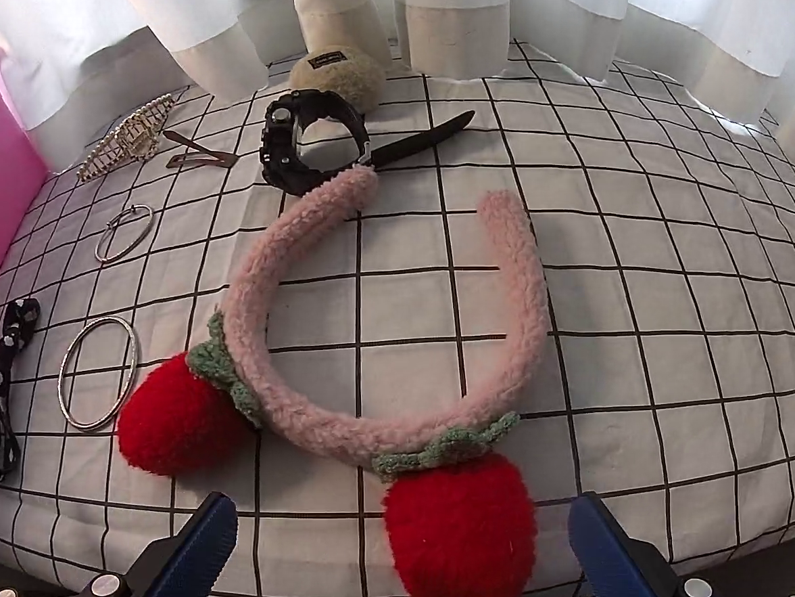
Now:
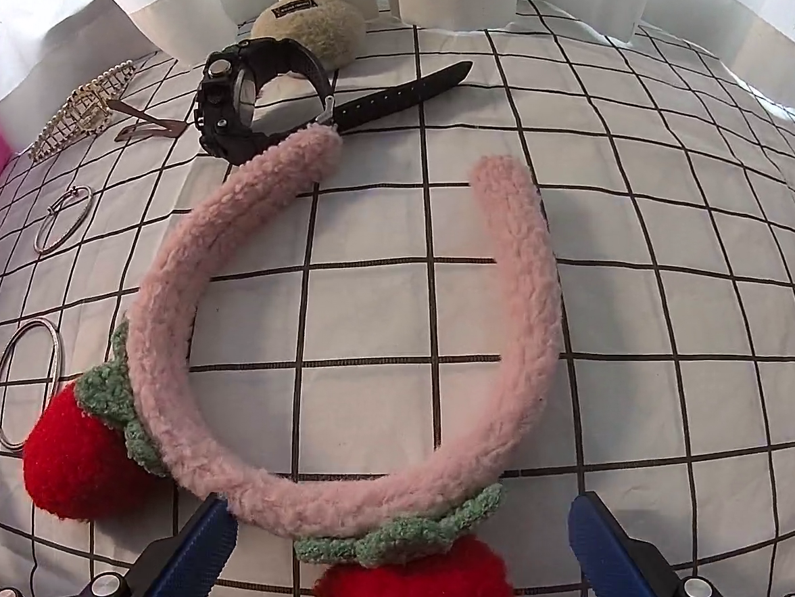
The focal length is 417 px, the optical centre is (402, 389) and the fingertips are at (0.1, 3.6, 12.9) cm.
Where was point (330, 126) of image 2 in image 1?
[369, 166]
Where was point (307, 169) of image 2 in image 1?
[354, 200]
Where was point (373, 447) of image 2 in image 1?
[417, 401]
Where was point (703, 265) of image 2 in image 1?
[659, 264]
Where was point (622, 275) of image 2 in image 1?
[593, 275]
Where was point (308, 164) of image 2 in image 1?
[355, 196]
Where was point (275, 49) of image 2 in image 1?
[319, 99]
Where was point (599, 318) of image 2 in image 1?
[576, 307]
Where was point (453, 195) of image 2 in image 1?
[465, 220]
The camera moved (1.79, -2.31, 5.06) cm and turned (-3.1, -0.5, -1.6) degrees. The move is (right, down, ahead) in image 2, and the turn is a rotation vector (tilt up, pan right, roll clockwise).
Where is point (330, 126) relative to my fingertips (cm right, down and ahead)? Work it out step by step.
Same point in image 1: (369, 166)
Lens distortion: too large to triangulate
Depth by eye ≈ 15.1 cm
Right of the camera ≈ -3.1 cm
Down from the camera ≈ -11.3 cm
Offset = (right, down, depth) − fingertips = (-3.1, -11.3, 15.1) − (0.1, 3.6, 12.9) = (-3.2, -14.9, 2.2) cm
If I closed now, would that point be between the fingertips? no
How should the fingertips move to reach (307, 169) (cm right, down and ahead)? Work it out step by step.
Same point in image 1: (354, 200)
Lens distortion: too large to triangulate
Depth by eye ≈ 15.0 cm
Right of the camera ≈ -3.9 cm
Down from the camera ≈ -9.0 cm
Offset = (right, down, depth) − fingertips = (-3.9, -9.0, 15.0) − (0.1, 3.6, 12.9) = (-4.0, -12.6, 2.1) cm
If I closed now, would that point be between the fingertips? no
